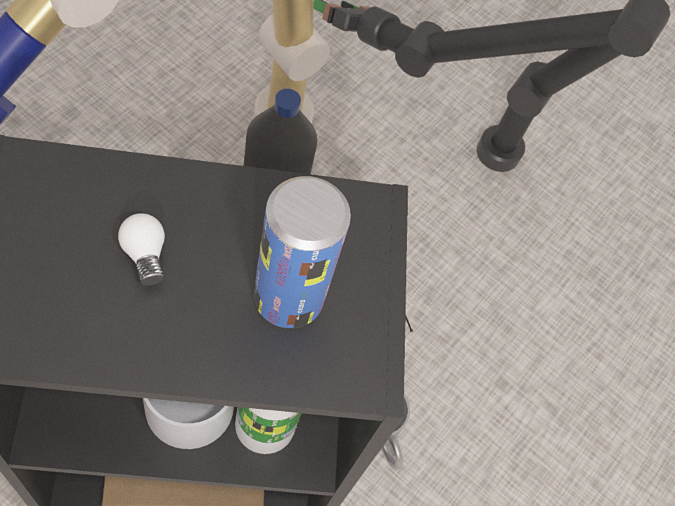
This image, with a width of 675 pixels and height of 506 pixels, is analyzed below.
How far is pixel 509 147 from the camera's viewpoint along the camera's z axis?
1360 mm

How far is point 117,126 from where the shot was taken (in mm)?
1333

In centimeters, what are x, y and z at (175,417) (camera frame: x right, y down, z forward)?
(-15.9, 16.2, 86.7)

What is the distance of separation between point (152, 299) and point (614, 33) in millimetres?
708

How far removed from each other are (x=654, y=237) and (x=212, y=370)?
3.153ft

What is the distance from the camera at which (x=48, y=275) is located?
0.645 metres

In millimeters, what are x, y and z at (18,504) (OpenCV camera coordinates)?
(-386, 304, 1069)

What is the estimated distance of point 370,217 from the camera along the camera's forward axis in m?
0.707

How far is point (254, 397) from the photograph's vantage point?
0.626 meters

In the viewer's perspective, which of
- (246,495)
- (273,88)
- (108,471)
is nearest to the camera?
(108,471)

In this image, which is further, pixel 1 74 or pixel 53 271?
pixel 1 74

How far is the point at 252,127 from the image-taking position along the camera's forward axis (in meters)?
1.074

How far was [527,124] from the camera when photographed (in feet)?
4.299

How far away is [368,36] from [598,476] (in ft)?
2.290

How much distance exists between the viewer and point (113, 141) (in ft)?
4.332

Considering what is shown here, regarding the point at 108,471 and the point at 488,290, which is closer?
the point at 108,471

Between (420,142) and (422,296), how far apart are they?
0.269 m
